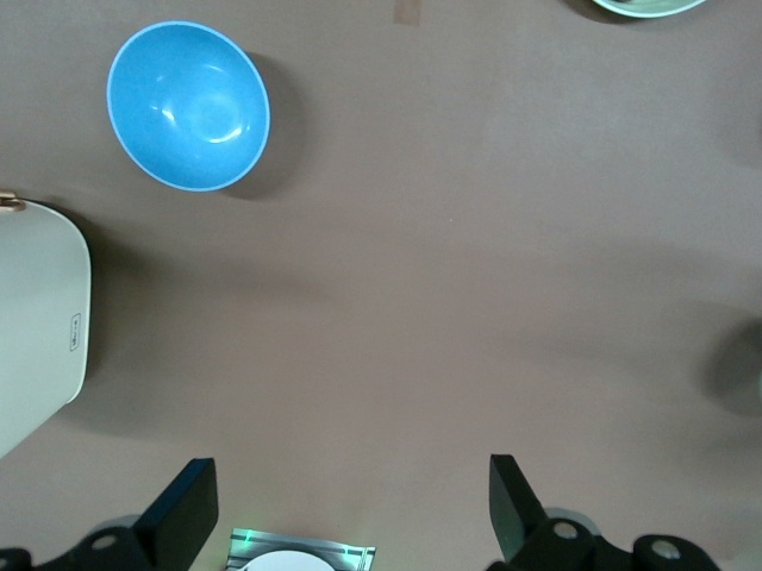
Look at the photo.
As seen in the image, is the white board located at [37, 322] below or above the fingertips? Above
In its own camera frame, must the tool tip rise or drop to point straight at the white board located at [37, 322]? Up
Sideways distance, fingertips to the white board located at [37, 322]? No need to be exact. Left by 30 centimetres
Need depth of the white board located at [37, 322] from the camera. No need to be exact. 40 centimetres
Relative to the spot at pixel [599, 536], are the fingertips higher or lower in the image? Higher
